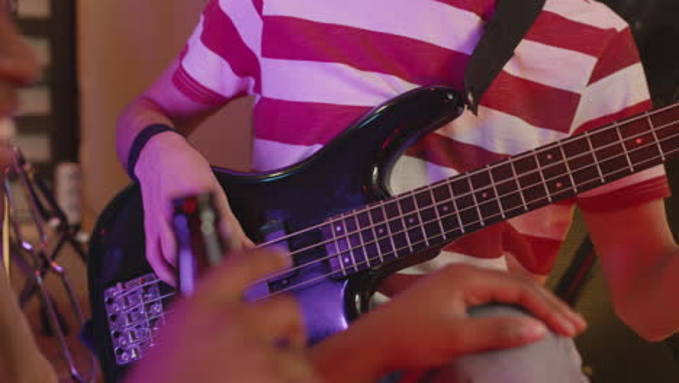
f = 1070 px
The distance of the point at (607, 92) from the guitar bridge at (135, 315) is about 0.478 meters.
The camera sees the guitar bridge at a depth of 0.969 meters.
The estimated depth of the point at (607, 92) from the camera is 0.995 meters.
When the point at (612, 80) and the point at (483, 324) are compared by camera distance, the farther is the point at (612, 80).
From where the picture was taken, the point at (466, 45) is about 0.994 meters away.
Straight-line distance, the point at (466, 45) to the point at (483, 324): 0.407 meters.
